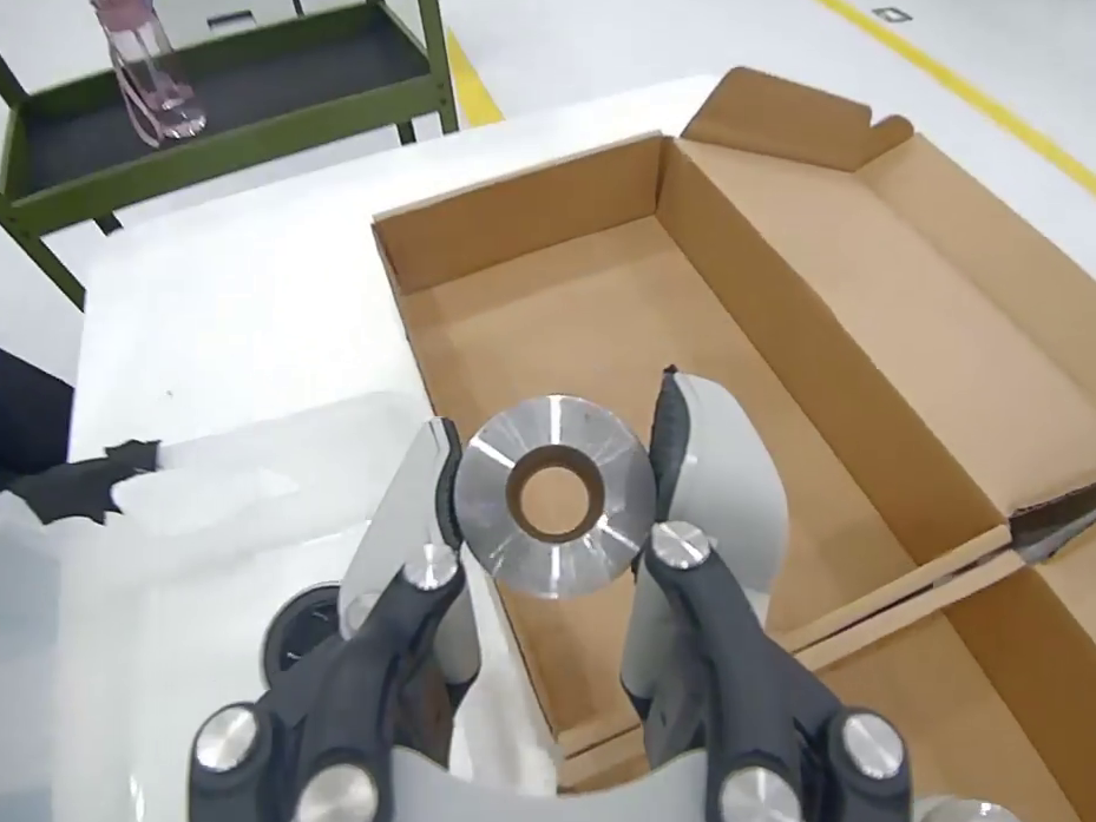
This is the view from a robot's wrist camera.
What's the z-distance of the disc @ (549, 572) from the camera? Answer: 10.8 centimeters
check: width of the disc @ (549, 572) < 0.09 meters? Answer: yes
